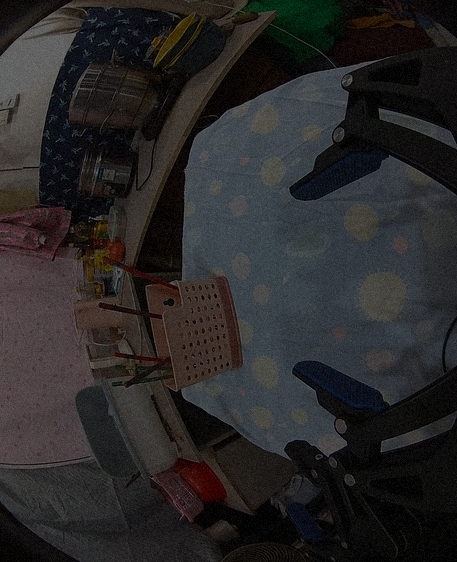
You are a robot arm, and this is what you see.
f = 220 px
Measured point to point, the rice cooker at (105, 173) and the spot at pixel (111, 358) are 30.7 inches apart.
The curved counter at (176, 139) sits 20.7 inches from the camera.
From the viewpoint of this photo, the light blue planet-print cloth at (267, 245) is 13.4 inches away.
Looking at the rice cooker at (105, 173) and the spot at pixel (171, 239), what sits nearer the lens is the rice cooker at (105, 173).
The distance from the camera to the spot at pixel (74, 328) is 33.6 inches.
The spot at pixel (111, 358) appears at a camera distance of 29.7 inches.
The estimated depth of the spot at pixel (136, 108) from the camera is 19.6 inches.
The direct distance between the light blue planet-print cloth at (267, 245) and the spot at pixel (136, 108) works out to 26.1 inches.
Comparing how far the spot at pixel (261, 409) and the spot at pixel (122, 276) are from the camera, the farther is the spot at pixel (122, 276).
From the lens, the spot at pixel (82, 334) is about 34.1 inches away.
